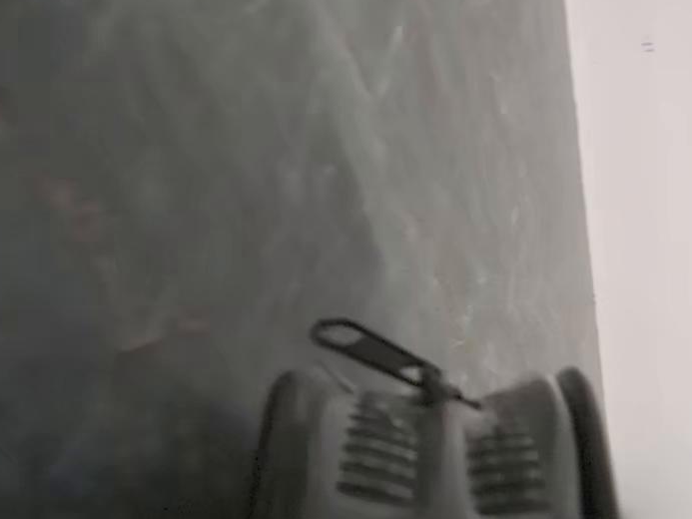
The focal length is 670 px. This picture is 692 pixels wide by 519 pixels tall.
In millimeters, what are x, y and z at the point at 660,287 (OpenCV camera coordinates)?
(231, 19, 459)

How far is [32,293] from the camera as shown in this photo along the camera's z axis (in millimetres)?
75

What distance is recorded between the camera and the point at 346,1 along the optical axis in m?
0.134

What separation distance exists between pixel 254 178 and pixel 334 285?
0.028m

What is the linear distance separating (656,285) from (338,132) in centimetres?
40.2

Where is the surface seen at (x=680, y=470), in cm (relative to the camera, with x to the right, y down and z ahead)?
(30.4, 18.0, 55.5)

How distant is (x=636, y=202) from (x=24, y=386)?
1.390 feet

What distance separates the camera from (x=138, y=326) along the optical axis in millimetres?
87

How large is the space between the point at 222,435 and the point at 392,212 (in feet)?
0.222

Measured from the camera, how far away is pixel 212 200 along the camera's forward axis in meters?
0.100

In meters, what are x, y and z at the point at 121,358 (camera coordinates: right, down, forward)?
(-0.025, 0.011, 0.085)

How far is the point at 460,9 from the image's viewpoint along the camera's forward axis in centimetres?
19.2

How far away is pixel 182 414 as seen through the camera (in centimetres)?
9.3

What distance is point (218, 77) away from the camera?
101mm

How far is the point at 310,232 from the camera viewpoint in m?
0.121

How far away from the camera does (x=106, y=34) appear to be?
0.278 ft
